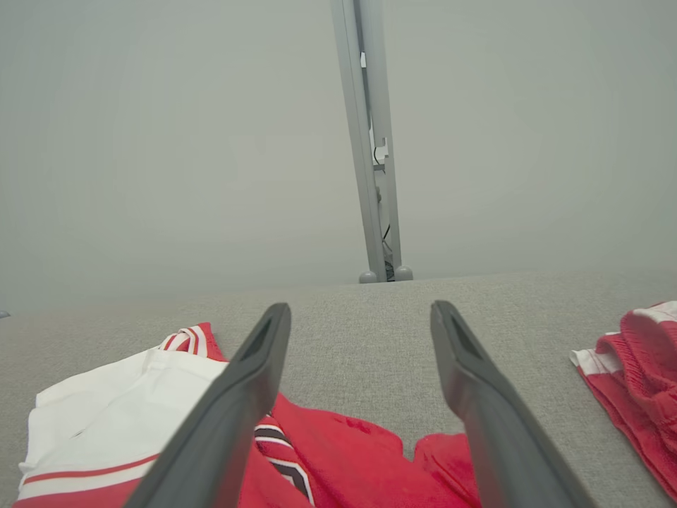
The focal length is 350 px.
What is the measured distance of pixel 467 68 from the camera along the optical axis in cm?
58.2

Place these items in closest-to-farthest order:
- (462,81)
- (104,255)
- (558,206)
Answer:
(462,81) → (558,206) → (104,255)

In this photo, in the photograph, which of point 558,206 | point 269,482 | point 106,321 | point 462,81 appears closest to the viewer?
point 269,482

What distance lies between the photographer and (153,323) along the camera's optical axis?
0.43m

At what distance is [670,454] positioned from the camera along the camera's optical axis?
172 millimetres

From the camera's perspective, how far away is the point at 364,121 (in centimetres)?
64.2

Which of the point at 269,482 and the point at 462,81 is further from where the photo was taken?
the point at 462,81

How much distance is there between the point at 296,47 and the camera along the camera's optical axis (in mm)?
603

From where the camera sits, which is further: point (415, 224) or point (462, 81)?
point (415, 224)

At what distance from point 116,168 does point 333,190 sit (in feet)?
1.44

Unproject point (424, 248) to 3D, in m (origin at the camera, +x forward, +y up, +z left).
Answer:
(0.725, 0.011, -0.179)

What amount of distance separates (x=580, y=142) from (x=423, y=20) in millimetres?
338

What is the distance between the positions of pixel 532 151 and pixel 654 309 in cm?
46.9

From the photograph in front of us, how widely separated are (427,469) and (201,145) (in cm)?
67.7

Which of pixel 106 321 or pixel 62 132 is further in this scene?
pixel 62 132

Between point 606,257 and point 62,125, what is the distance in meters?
1.10

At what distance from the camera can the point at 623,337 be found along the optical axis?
230 mm

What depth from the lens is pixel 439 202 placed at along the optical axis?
2.231 feet

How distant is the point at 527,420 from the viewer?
0.06m

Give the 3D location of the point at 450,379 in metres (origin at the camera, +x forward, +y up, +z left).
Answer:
(0.081, -0.030, -0.027)

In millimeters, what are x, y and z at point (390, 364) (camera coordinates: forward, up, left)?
(287, -93, -43)

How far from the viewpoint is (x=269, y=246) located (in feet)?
2.48

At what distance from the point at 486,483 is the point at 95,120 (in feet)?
2.78
